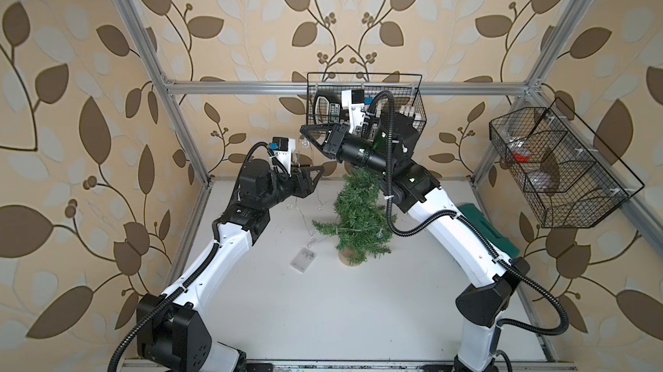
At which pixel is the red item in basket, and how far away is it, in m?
(521, 158), 0.836 m
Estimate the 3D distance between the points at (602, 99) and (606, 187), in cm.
23.0
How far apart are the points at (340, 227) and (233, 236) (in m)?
0.351
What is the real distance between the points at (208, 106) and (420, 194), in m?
0.841
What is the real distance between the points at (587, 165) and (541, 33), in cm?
42.5
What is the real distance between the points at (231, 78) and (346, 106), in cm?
55.0
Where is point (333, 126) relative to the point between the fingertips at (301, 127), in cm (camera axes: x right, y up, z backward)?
6.6, -0.7, 3.3
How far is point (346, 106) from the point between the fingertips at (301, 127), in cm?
10.3
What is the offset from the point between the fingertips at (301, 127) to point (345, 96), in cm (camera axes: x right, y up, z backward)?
9.0, 5.4, 3.3
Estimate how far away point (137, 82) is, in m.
0.867
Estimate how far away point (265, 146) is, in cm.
67.4
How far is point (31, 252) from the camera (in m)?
0.538
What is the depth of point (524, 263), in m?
0.479
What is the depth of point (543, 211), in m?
0.650
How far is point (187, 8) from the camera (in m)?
0.786
